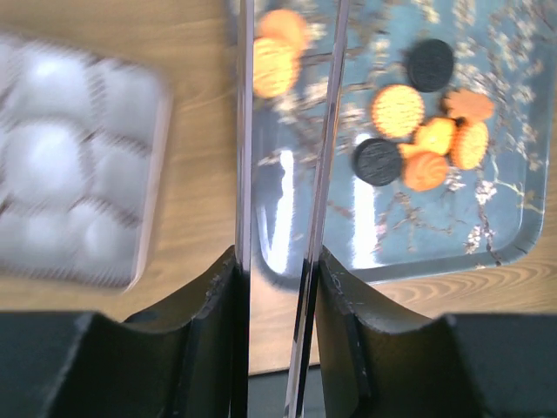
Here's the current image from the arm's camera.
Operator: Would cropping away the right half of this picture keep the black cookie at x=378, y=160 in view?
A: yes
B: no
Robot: B
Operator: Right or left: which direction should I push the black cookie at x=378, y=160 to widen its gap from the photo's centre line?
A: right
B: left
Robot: A
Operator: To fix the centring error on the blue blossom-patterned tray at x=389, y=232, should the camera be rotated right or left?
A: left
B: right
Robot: B
